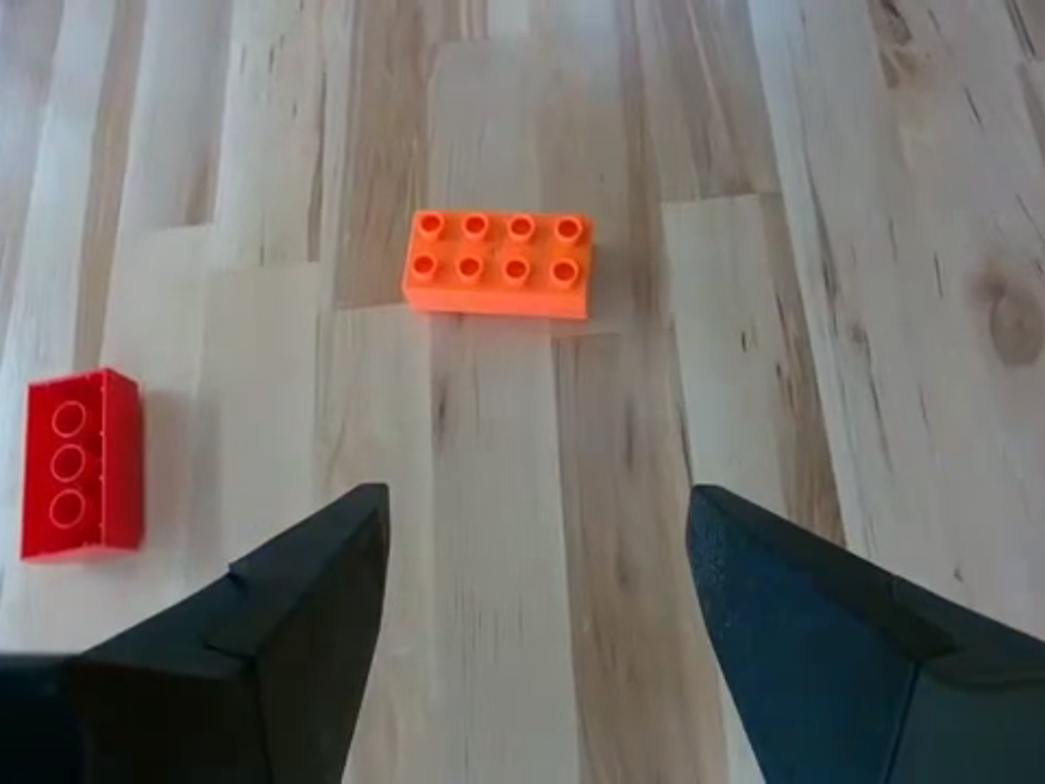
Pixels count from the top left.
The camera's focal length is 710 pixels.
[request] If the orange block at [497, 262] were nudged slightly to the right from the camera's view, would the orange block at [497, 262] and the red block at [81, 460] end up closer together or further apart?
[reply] Further apart
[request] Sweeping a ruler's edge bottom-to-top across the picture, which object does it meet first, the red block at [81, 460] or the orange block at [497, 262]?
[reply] The red block
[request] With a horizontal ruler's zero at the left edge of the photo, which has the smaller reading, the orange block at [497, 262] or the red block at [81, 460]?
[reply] The red block
